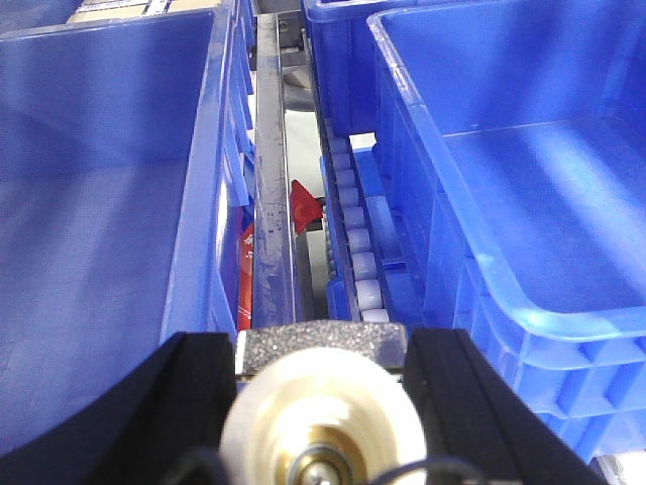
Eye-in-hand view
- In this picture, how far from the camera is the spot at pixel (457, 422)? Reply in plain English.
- The camera is separated from the spot at pixel (457, 422) by 7.9 cm.
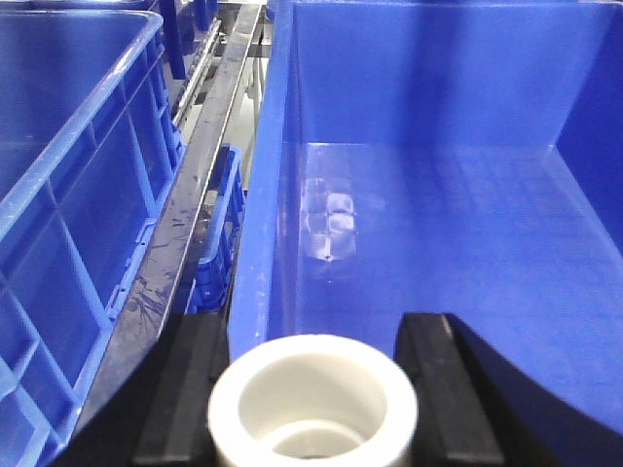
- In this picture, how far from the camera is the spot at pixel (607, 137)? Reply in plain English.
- The camera is separated from the spot at pixel (607, 137) by 48.1 cm.
